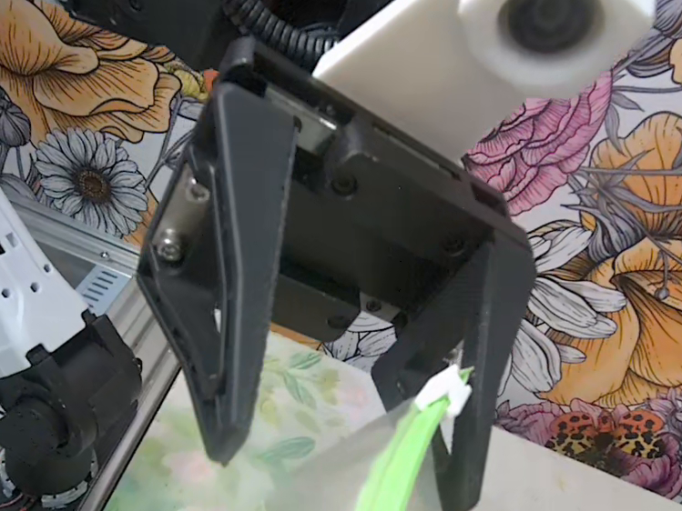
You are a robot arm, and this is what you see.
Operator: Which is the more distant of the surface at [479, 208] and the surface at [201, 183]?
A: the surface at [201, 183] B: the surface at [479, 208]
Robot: B
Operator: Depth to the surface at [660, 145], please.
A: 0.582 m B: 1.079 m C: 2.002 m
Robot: A
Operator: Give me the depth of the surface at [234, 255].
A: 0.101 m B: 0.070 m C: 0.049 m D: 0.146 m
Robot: D
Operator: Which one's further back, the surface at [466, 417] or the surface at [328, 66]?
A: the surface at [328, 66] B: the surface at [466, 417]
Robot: A
